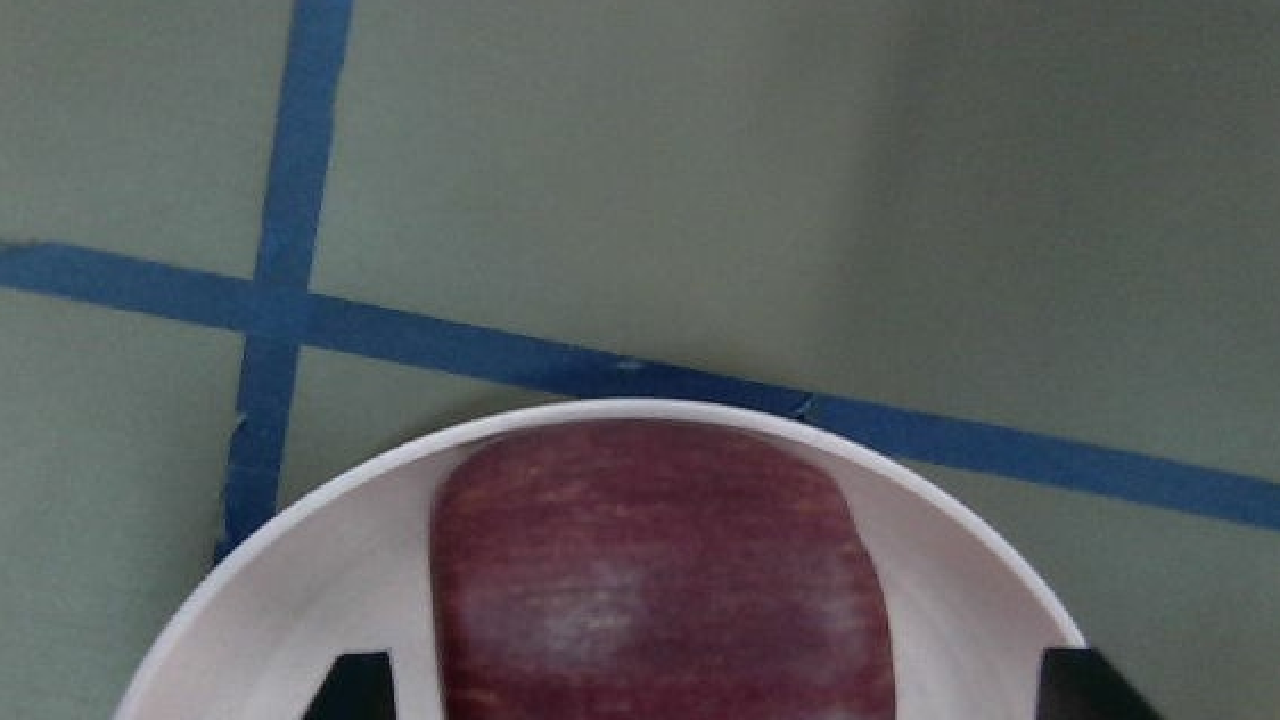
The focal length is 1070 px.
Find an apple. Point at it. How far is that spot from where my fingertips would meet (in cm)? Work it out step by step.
Where the fingertips would meet: pixel (712, 683), depth ≈ 15.9 cm
Apple: pixel (666, 634), depth ≈ 13.4 cm
Ahead = object depth − fingertip depth = 13.4 − 15.9 = -2.5 cm
Right of the fingertips ≈ -0.8 cm
Down from the fingertips ≈ -1.2 cm
Distance = √(ahead² + right² + down²) = √((-2.5)² + (-0.8)² + (-1.2)²) = 2.9 cm
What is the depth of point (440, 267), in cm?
19.6
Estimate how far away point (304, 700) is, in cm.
20.5
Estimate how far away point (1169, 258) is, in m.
0.206
